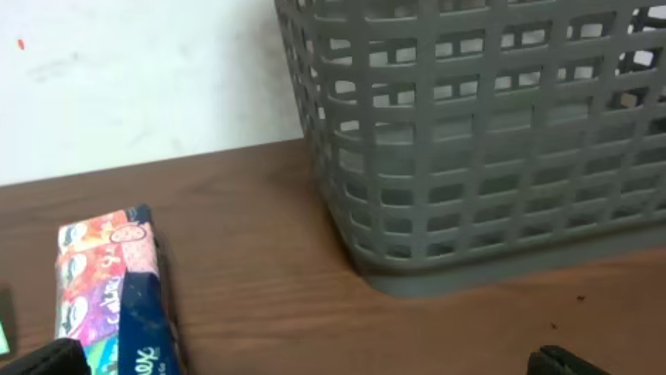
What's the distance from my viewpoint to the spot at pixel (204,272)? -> About 15.4 inches.
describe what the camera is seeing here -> A grey plastic basket with a grid of holes and a colourful wrapped pack sit on a brown wooden surface against a white wall, with dark gripper tips at the bottom corners.
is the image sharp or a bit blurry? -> a bit blurry
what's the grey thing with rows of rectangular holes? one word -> basket
